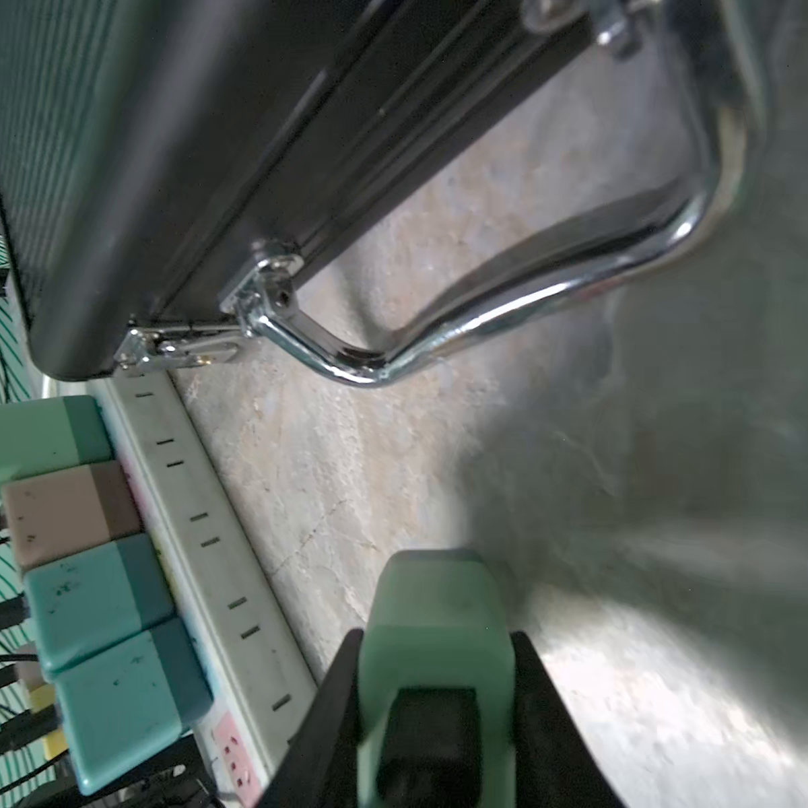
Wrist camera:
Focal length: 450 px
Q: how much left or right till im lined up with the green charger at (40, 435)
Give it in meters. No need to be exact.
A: It's 0.19 m left.
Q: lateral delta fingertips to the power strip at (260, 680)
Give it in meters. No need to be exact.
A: It's 0.07 m left.
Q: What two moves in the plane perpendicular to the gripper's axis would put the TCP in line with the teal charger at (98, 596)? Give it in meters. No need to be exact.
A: It's 0.14 m left and 0.07 m down.
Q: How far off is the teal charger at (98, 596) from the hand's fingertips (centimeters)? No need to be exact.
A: Something like 18 cm.
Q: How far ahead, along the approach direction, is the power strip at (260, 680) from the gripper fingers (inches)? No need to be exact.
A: Estimated 2 in.
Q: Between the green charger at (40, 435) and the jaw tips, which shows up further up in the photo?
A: In the photo, the green charger at (40, 435) appears further up.
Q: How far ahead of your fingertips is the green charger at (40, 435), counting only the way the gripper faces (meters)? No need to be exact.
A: 0.13 m from the fingertips.
